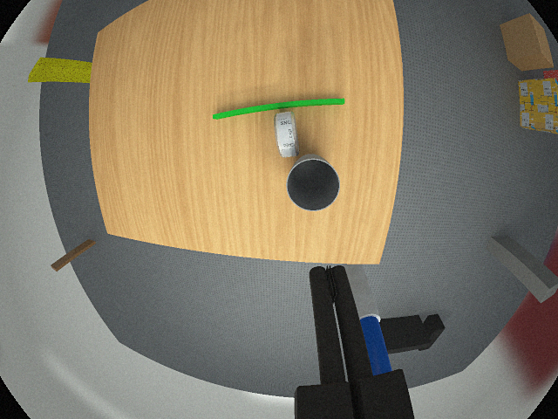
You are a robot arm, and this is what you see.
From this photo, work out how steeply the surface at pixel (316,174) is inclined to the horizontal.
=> 0°
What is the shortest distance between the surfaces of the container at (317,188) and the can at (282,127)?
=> 0.006 m
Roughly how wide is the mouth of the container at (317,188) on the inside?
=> 0.078 m
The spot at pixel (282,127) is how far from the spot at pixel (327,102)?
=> 0.113 m
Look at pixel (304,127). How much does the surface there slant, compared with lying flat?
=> 0°
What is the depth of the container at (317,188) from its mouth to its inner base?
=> 0.126 m
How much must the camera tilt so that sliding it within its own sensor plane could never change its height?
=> 22°
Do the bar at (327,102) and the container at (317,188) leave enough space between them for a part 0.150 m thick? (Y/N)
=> N
